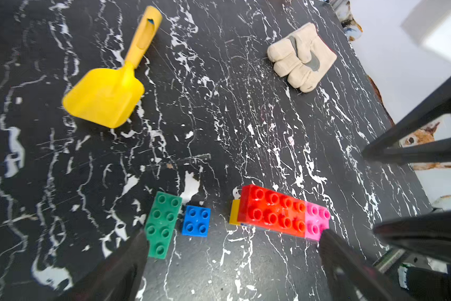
Sliding the green lego brick seen at column 160, row 224 over to the shovel would move it in the image in this vertical direction: up.
Which way the shovel moves to reach the small blue brick seen at column 195, row 225, left or right in the image: right.
The vertical direction in the picture that takes the shovel to the small blue brick seen at column 195, row 225 is down.
